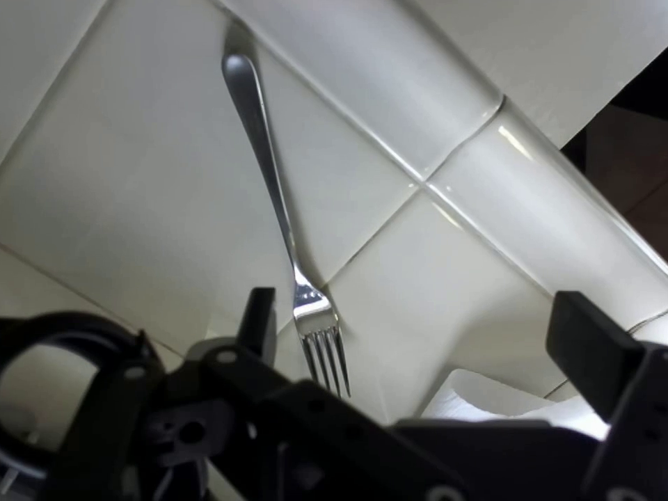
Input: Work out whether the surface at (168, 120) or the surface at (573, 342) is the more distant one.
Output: the surface at (168, 120)
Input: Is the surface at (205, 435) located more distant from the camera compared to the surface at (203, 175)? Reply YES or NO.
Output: NO
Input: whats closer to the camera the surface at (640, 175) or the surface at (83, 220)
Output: the surface at (83, 220)
